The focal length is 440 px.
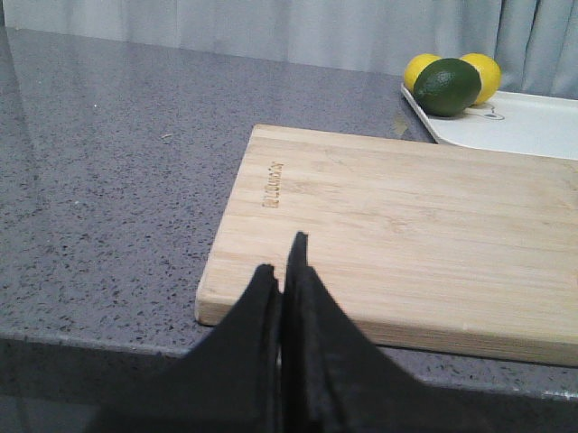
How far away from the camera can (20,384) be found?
19.4 cm

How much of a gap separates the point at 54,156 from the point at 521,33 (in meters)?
0.70

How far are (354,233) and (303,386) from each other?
0.18 m

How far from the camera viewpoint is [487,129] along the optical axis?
1.708 feet

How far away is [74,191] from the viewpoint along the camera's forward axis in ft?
0.97

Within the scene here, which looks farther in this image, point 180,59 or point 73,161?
point 180,59

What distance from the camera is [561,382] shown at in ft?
0.63

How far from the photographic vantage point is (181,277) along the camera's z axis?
0.757 feet

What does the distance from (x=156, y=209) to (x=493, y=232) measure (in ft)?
0.70

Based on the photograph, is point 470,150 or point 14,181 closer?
point 14,181

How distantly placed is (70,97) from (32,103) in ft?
0.12

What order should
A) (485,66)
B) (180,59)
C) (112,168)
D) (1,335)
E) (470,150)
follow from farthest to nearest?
(180,59) → (485,66) → (470,150) → (112,168) → (1,335)

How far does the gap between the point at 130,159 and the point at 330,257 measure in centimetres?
20.0

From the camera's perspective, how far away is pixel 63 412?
0.20 metres

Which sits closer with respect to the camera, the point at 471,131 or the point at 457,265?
the point at 457,265

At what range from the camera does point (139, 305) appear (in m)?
0.21

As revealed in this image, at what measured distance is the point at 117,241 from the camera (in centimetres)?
25.3

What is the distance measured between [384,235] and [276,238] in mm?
64

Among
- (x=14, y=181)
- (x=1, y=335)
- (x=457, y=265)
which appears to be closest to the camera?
(x=1, y=335)

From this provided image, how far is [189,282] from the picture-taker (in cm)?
22.7

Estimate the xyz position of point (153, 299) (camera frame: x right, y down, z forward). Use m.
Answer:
(-0.065, 0.050, 0.214)

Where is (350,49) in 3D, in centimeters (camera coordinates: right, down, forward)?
(10.2, -24.7, 74.4)

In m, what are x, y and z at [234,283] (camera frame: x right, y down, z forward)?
(-0.026, 0.040, 0.204)
